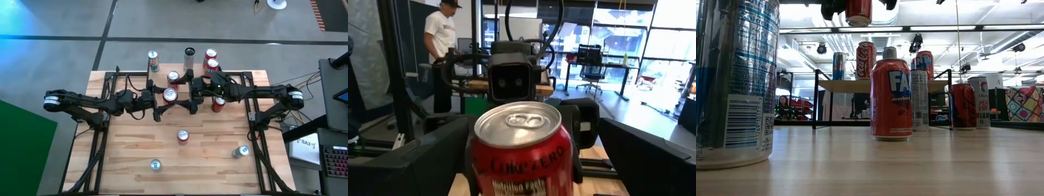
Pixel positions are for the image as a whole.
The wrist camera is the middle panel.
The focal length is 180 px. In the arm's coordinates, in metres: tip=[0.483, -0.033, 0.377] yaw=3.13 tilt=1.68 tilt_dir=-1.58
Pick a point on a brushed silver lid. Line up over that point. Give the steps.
Brushed silver lid: at (517, 122)
Spot straight below the gripper: (538, 126)
Offset right in the picture ~ -0.013 m
Offset up in the picture ~ 0.003 m
Picture right, in the arm's axes = (cos(yaw), sin(yaw)) = (cos(3.13), sin(3.13)) = (-1.000, 0.012)
Picture up, in the arm's axes = (-sin(yaw), cos(yaw)) = (-0.012, -1.000)
Move = offset right * picture right + offset up * picture up = -0.013 * (-1.000, 0.012) + 0.003 * (-0.012, -1.000) = (0.013, -0.003) m
New position = tip + move = (0.483, -0.033) + (0.013, -0.003) = (0.496, -0.036) m
Length of the move = sqrt(0.013**2 + (-0.003)**2) = 0.013 m
Lined up already (within 0.02 m)? 0.013 < 0.02, so yes
